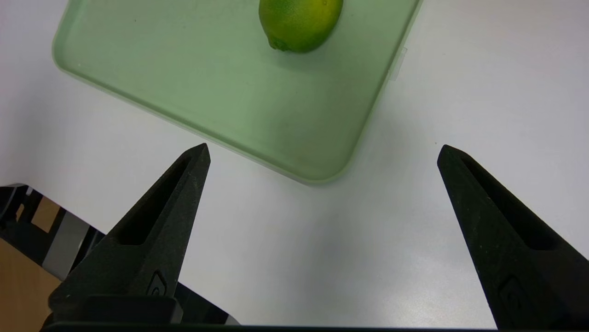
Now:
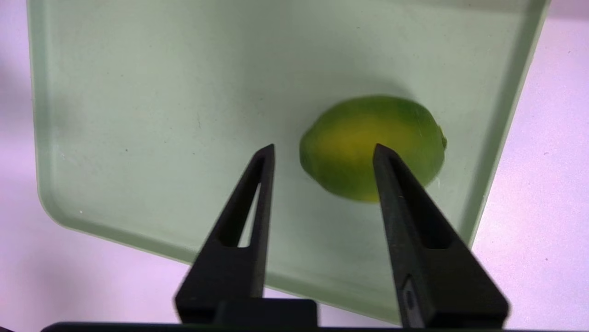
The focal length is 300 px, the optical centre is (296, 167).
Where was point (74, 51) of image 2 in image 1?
out of view
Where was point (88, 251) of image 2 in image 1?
[71, 101]
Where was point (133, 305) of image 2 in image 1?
[88, 154]
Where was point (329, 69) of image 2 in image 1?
out of view
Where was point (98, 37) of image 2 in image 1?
out of view
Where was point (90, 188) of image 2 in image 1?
[95, 47]
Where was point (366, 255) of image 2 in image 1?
[294, 123]
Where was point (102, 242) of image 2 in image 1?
[85, 94]
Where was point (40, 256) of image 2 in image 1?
[29, 102]
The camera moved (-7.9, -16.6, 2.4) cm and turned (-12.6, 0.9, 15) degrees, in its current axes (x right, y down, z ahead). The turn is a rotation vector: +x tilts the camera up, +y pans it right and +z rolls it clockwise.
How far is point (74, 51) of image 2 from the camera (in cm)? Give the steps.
In image 1: out of view, so can't triangulate
Depth by eye ≈ 26.0 cm
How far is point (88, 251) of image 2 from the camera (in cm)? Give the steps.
In image 1: (71, 101)
Lens distortion: small
Without the rotation = (71, 101) rotated by (12.6, -0.9, -15) degrees = (32, 94)
Disparity in y = 94 − 251 = -157 px
Pixels from centre = 94 − 167 = -73 px
Depth = (focal length × move down − pixels from centre × move ahead) / disparity = (300 × (-16.6) − (-73) × 2.4) / (-157) = (-4980 − (-175.2)) / (-157) = -4804.8 / (-157) = 30.6 cm
